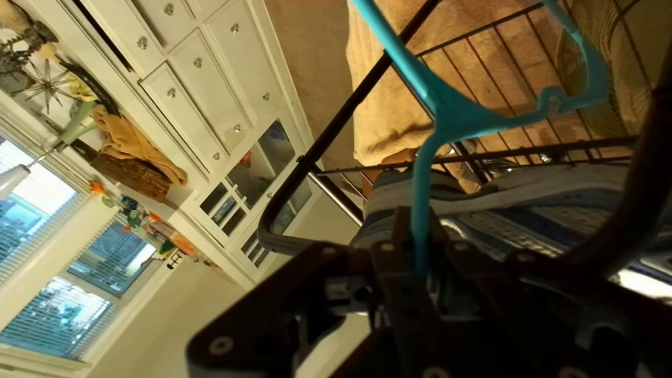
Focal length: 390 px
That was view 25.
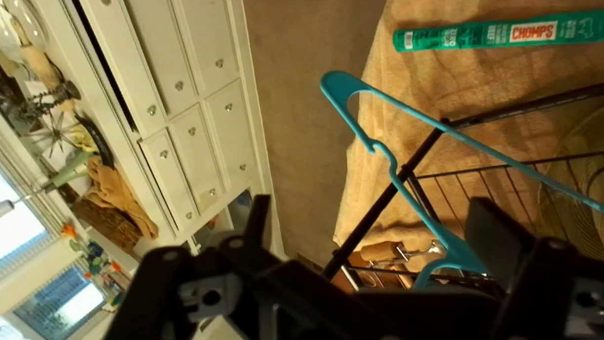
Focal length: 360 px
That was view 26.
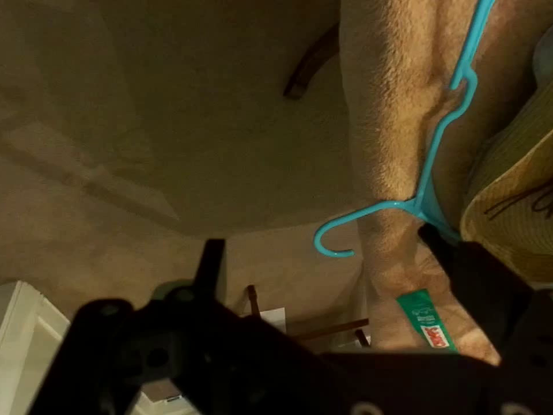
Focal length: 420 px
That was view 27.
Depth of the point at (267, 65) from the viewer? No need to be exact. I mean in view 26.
About 1.9m.
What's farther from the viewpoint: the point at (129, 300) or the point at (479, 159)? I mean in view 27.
It's the point at (129, 300).
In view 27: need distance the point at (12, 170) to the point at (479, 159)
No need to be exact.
Just about 1.2m.
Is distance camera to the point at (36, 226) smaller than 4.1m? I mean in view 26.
Yes.
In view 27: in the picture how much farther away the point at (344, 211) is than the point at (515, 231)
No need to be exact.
That's about 1.0m.
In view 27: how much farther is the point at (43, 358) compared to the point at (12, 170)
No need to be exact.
Around 0.3m deeper.
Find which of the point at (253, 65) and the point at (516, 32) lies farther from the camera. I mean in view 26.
The point at (253, 65), by depth.
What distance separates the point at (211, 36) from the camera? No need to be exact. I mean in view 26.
Its depth is about 1.7m.
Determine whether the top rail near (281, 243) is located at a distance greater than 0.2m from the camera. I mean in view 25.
Yes.
